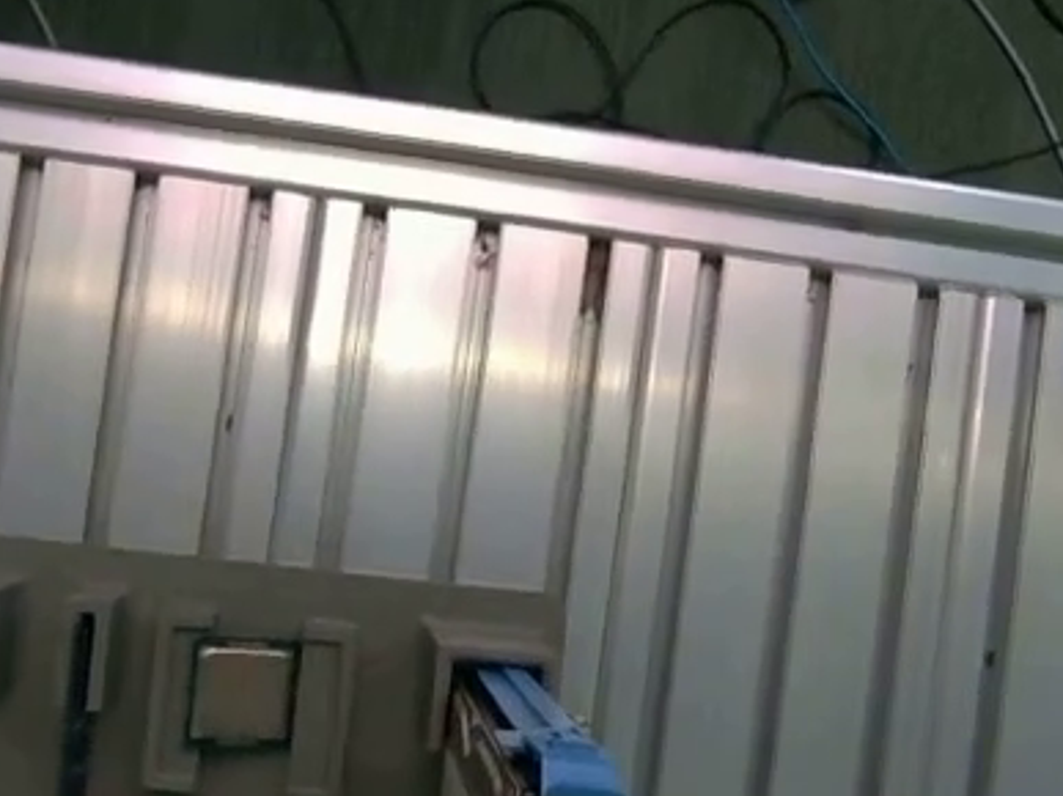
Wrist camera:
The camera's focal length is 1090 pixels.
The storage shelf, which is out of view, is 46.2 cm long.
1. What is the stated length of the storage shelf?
46.2 cm
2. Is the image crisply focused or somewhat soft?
Somewhat soft
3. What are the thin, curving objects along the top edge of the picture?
Loose cables
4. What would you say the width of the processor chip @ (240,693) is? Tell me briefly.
Somewhere near 0.032 m.
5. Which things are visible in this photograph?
The photograph shows a grooved metal surface, a grey holder with a square metallic piece, a blue object and several cables.
